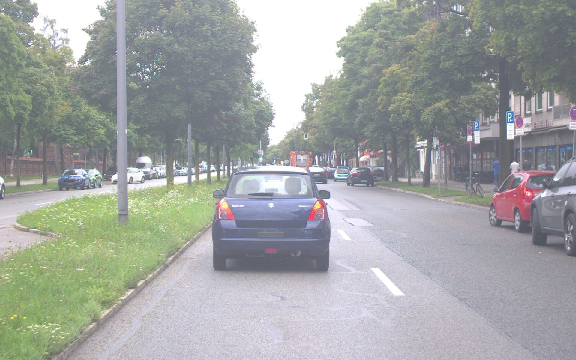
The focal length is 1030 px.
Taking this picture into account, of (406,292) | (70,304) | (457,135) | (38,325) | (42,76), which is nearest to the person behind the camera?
(38,325)

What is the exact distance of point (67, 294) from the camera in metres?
9.45

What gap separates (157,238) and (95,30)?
26520 mm

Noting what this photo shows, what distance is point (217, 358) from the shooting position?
8109 mm

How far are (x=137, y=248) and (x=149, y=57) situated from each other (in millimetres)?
23570

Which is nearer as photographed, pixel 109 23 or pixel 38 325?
pixel 38 325

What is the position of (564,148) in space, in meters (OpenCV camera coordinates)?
(14.95, -1.49, 55.20)

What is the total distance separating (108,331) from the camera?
9.21 meters

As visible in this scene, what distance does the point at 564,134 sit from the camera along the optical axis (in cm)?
5501

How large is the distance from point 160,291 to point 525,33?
13882mm

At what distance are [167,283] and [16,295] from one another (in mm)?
3656

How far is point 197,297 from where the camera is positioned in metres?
11.8

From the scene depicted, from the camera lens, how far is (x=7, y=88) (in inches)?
2025

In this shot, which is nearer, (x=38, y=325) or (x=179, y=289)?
(x=38, y=325)

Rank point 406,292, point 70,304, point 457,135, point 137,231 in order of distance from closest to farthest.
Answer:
point 70,304 < point 406,292 < point 137,231 < point 457,135

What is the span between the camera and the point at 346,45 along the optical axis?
2989 inches

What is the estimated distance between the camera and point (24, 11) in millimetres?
62760

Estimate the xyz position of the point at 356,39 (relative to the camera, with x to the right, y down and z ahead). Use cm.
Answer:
(508, -979, 7414)

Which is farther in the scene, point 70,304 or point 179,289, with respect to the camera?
point 179,289

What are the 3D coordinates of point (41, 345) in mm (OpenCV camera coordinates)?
(-1750, 1201, 7362)

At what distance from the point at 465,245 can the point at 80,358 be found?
13218 mm

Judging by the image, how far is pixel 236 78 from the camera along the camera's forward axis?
38658mm

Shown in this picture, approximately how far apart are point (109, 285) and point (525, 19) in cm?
1513
